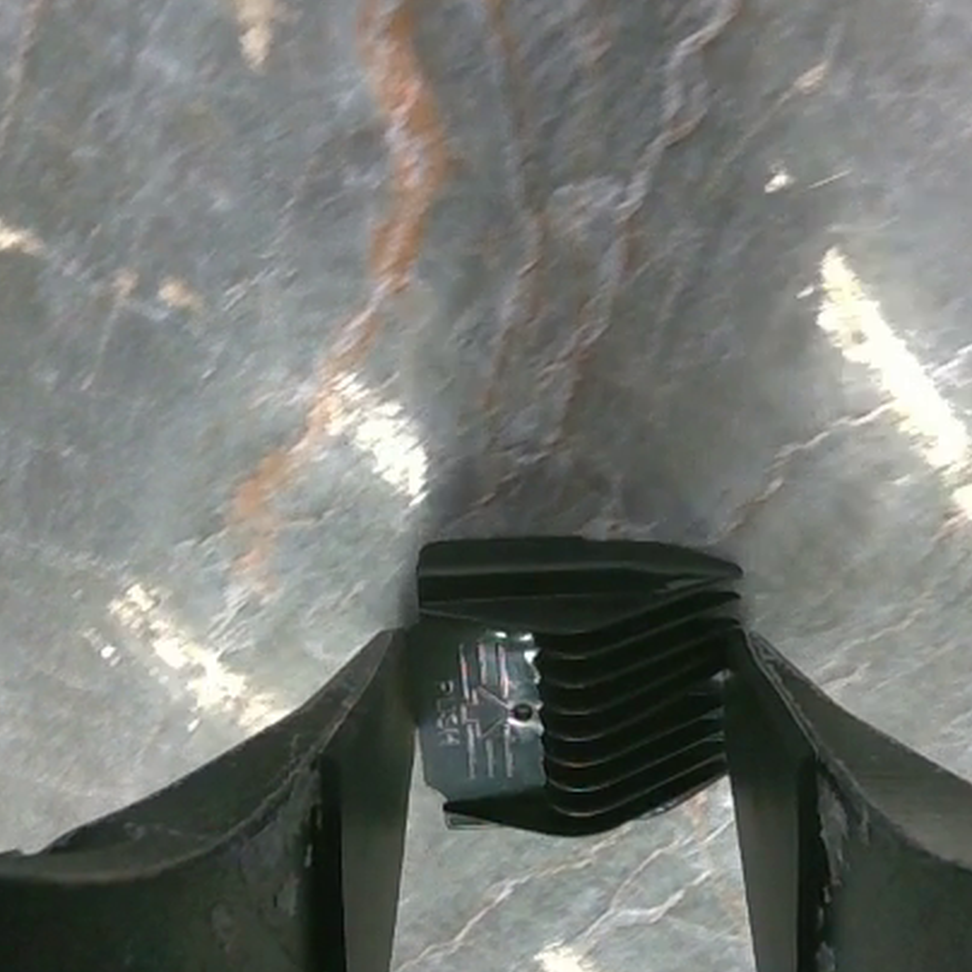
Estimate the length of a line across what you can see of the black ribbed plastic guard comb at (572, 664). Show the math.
True size ≈ 4.7 cm
Edge pixels: (566, 834), (577, 541)
Size in the image = sqrt((577 - 566)^2 + (834 - 541)^2) = 293 px
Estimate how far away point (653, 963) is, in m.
0.18
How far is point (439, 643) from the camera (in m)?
0.14
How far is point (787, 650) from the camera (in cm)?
15.2
